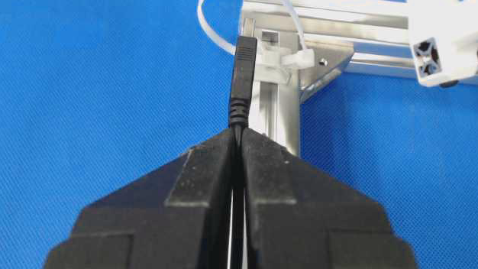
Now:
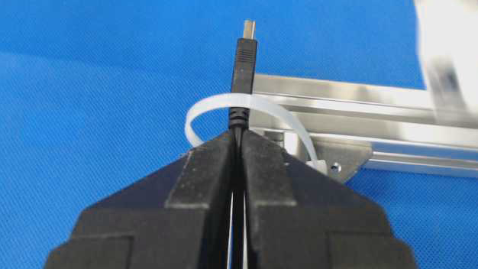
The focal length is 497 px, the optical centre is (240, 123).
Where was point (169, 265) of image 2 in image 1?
on the gripper
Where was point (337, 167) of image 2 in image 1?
[323, 63]
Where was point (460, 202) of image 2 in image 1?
[431, 102]
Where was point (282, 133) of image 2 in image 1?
[277, 33]
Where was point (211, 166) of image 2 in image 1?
on the gripper
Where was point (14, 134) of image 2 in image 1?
[46, 39]
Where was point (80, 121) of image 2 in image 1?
[103, 30]
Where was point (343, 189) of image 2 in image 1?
on the gripper
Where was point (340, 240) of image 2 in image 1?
on the gripper
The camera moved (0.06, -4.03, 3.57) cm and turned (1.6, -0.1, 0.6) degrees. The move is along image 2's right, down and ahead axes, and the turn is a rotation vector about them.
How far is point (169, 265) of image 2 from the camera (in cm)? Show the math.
In image 1: it moves with the camera, so can't triangulate
Depth ≈ 7.8 cm
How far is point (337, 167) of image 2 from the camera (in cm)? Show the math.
In image 1: (323, 63)
Lens distortion: small
With the camera's turn undone = (323, 63) rotated by (-1.6, 0.1, -0.6) degrees = (323, 76)
Disparity in y = 76 − 167 = -91 px
Pixels from centre = 76 − 123 = -47 px
Depth = (focal length × move down − pixels from centre × move ahead) ÷ disparity = (497 × (-4.03) − (-47) × 3.57) ÷ (-91) = (-2002.91 − (-167.79)) ÷ (-91) = -1835.12 ÷ (-91) = 20.2 cm
